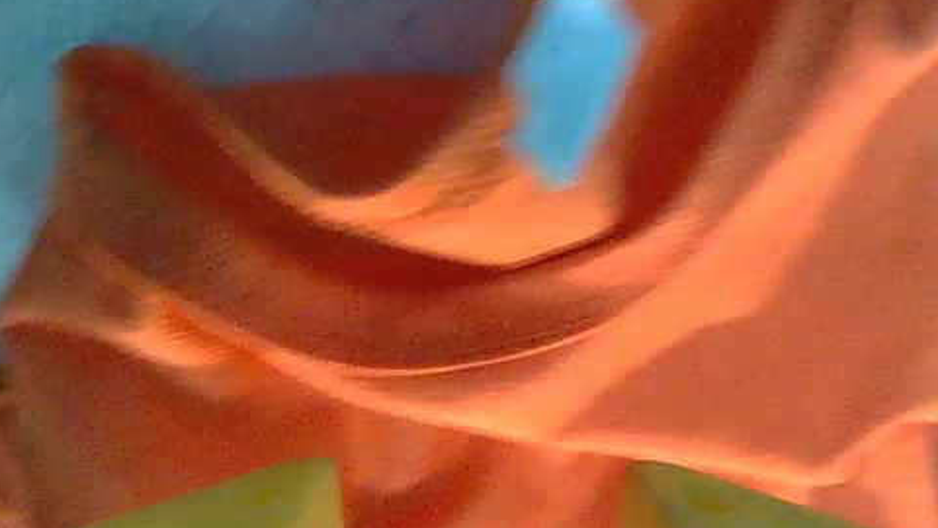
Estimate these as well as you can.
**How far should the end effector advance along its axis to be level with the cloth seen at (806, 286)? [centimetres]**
10.2 cm

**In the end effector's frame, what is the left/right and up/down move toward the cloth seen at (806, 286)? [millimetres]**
84 mm right, 31 mm down

